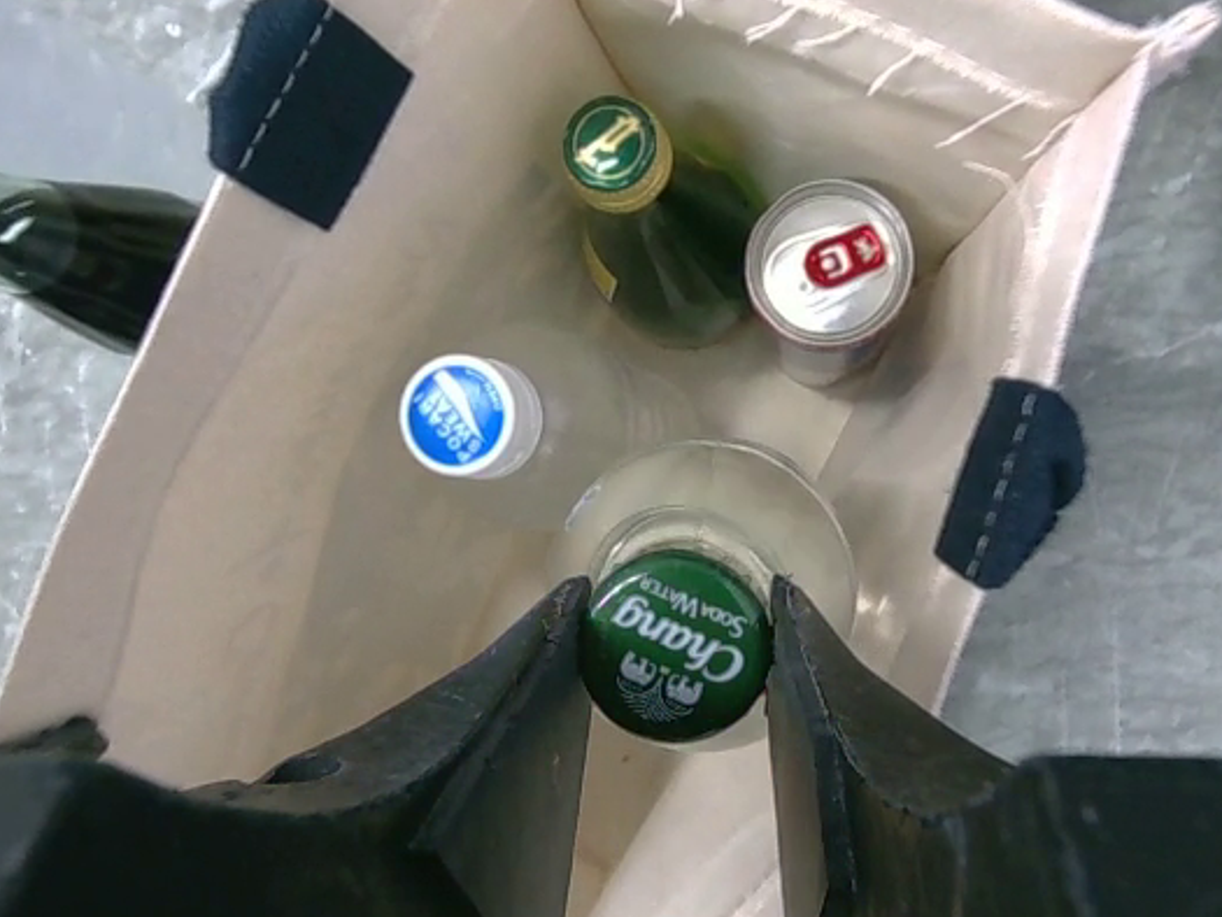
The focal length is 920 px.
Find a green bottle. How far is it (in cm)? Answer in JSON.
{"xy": [671, 217], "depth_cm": 28.3}
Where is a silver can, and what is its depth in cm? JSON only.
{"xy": [829, 257], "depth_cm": 28.5}
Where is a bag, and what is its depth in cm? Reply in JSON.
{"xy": [261, 576], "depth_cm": 25.3}
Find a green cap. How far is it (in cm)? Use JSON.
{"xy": [655, 617], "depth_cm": 12.4}
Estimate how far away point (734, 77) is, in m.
0.24
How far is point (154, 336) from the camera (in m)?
0.18
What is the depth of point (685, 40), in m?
0.23
